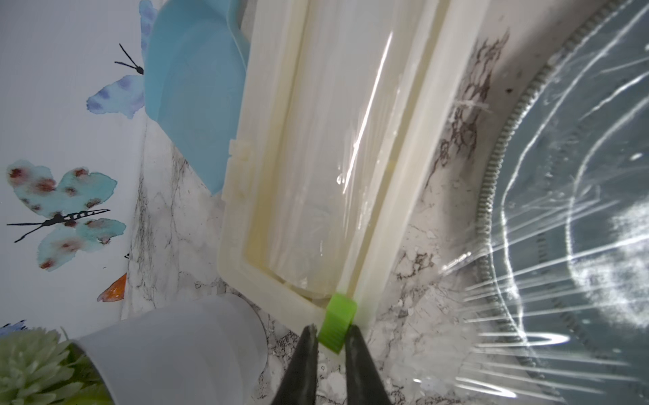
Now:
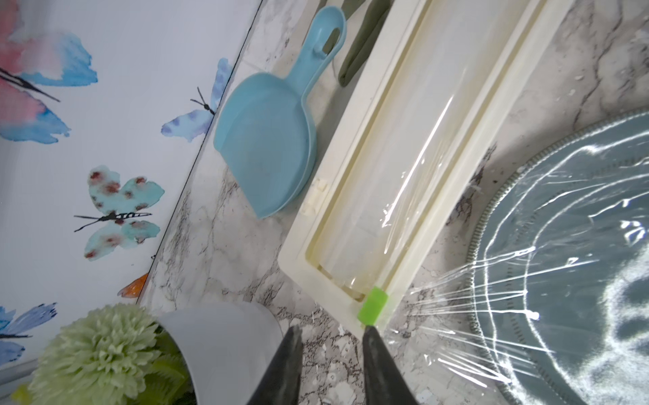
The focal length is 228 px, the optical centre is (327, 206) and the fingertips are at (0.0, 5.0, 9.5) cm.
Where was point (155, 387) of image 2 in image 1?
out of view
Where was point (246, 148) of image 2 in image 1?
[186, 110]
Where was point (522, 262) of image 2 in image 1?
[561, 204]
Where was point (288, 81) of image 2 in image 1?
[210, 2]
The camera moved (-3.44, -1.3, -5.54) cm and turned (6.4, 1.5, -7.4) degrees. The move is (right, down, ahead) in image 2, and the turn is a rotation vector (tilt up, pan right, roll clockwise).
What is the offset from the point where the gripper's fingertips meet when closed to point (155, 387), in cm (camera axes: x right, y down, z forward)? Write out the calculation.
Same point in image 1: out of view, so can't triangulate
Estimated depth ≈ 16.9 cm
Right of the camera ≈ -12.9 cm
Down from the camera ≈ 12.6 cm
From the fingertips = (right, down, depth) − fingertips = (-12.9, 12.6, 16.9) − (0.0, 5.0, 9.5) = (-12.9, 7.6, 7.4) cm
Between the fingers? no
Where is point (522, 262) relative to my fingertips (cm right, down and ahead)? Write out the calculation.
Same point in image 1: (561, 204)
Lens distortion: small
With the camera's turn undone = (561, 204) rotated by (-6.4, -1.5, 7.4) degrees = (549, 259)
Shift in x = 549 − 522 = 27 px
Pixels from centre = 549 − 327 = 222 px
Depth = (focal length × move right − pixels from centre × move ahead) / shift = (228 × (-3.44) − 222 × (-5.54)) / 27 = (-784.32 − (-1229.88)) / 27 = 445.56 / 27 = 16.5 cm
Right of the camera ≈ 14.2 cm
Down from the camera ≈ 3.8 cm
From the fingertips = (right, down, depth) − fingertips = (14.2, 3.8, 16.5) − (0.0, 5.0, 9.5) = (14.2, -1.2, 7.0) cm
Between the fingers? no
